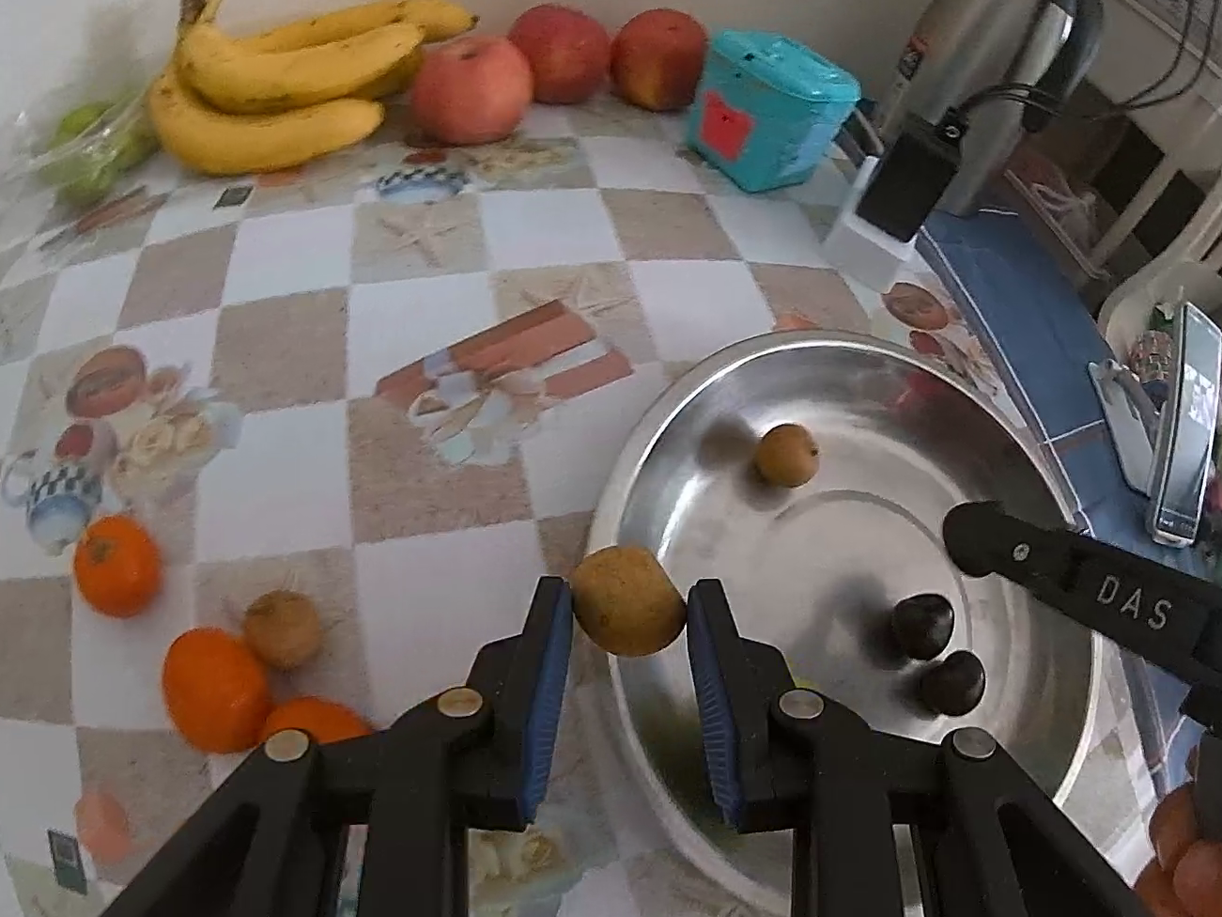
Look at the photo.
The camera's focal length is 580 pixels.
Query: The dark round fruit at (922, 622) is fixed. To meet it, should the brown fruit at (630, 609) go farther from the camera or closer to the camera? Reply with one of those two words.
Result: Farther
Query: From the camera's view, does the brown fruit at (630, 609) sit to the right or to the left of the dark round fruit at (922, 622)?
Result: Left
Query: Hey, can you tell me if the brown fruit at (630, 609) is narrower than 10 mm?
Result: No
